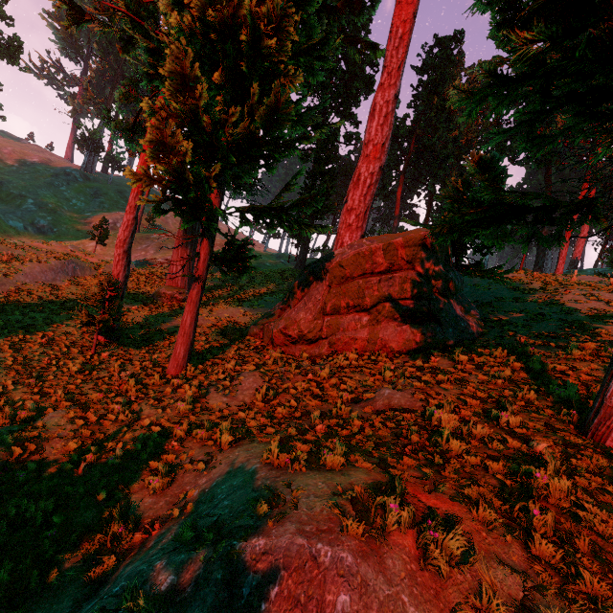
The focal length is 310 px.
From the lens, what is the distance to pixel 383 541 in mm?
3350

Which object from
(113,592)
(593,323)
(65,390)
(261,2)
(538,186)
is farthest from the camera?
(538,186)

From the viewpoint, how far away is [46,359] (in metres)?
12.2

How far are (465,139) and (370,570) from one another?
54055 mm

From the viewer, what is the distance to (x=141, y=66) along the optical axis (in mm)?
10859

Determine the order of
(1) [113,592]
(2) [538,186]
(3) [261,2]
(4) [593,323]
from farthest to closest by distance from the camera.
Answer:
(2) [538,186]
(4) [593,323]
(3) [261,2]
(1) [113,592]

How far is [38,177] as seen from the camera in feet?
179

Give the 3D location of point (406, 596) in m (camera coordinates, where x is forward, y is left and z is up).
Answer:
(2.98, -0.97, -2.81)

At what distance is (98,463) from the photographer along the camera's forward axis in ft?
22.5

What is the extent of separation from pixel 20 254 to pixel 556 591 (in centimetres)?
3202

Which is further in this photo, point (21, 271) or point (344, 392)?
point (21, 271)

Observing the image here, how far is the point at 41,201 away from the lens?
158 feet

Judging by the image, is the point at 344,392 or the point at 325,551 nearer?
the point at 325,551

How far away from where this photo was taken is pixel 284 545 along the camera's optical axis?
10.7ft

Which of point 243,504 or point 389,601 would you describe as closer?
point 389,601

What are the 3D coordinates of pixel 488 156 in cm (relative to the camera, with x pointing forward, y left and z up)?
(1570, -929, 768)

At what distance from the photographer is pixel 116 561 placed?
4.47 m

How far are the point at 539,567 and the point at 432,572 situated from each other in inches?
46.6

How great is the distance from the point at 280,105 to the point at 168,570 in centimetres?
1114

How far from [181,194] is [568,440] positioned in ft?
38.4

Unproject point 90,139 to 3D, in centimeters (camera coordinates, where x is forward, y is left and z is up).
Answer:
(6347, 4473, 3461)

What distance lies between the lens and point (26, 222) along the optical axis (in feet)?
142

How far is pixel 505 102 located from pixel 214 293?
24675mm
